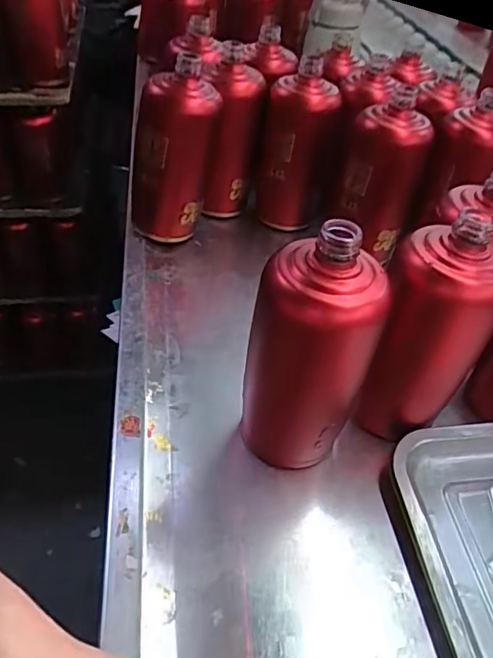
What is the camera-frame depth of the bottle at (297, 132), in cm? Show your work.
Opposite edges: (312, 56), (285, 231)
Actual size parallel to the image plane ≈ 20.9 cm
Size in the image = √((312 - 285)² + (231 - 56)²) = 177 px
Focal length ≈ 530 px
Distance from the camera = focal length · actual size / size in the image = 530 · 20.9 / 177 = 62.6 cm
